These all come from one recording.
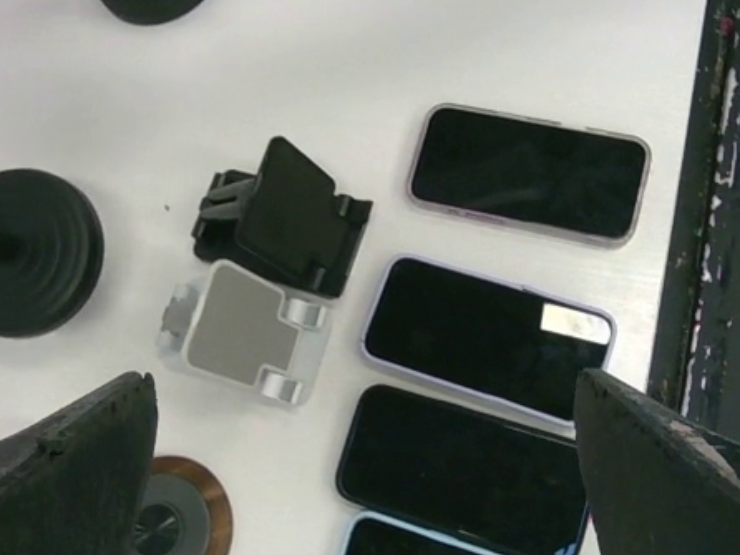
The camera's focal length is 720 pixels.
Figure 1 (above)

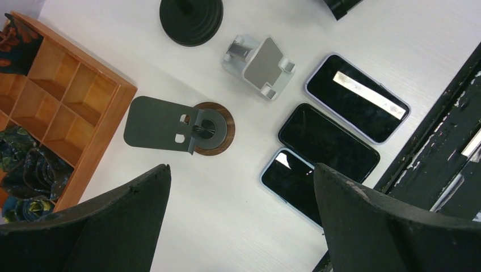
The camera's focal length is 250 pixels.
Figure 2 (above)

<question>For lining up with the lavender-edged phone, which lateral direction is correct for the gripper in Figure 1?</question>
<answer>right</answer>
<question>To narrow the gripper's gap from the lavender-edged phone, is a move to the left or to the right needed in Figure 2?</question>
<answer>right</answer>
